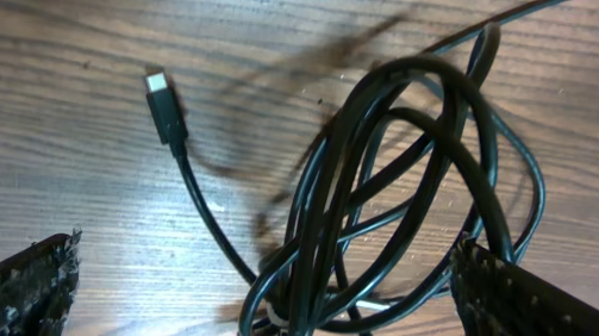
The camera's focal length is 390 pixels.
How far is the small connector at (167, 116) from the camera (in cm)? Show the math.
Actual span ~ 3.8 cm
Opposite edges: (155, 74), (179, 154)
Span in pixels = sqrt((179 - 155)**2 + (154 - 74)**2) = 84 px
Distance = focal length * actual span / span in pixels = 390 * 3.8 / 84 = 17.6 cm
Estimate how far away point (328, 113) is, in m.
0.189
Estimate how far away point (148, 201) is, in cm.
18.7
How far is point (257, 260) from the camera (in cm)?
21.9
